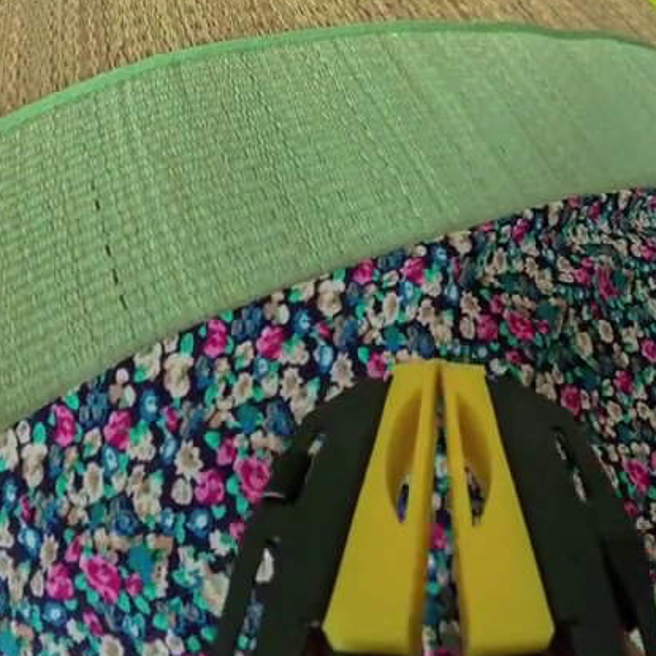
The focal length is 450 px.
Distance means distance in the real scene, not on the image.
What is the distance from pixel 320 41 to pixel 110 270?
210mm

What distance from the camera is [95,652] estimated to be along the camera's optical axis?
0.149 m

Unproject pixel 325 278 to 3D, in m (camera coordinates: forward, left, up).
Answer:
(0.219, 0.001, 0.024)

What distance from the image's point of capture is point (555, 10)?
377 millimetres

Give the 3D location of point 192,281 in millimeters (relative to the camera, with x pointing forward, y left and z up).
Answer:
(213, 65, 23)

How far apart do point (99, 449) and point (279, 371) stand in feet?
0.286

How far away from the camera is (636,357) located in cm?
22.6

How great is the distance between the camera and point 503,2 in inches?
14.05

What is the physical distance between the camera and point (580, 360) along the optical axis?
22.1 cm

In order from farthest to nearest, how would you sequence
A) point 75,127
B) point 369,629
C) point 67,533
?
point 75,127, point 67,533, point 369,629

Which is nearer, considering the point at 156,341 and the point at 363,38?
the point at 156,341

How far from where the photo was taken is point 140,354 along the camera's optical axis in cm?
19.4

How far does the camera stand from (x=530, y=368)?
0.707ft

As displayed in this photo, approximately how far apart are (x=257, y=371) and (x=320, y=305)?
0.043m

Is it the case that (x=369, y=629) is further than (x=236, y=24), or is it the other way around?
(x=236, y=24)

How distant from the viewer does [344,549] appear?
0.237 ft

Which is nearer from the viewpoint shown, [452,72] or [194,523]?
[194,523]

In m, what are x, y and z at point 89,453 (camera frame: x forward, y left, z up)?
(0.179, 0.106, -0.050)

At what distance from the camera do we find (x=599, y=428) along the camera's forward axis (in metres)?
0.208

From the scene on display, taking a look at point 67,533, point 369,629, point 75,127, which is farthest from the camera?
point 75,127

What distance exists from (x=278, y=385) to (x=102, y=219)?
128mm

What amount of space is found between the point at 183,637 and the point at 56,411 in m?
0.109

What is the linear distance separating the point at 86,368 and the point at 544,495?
193mm
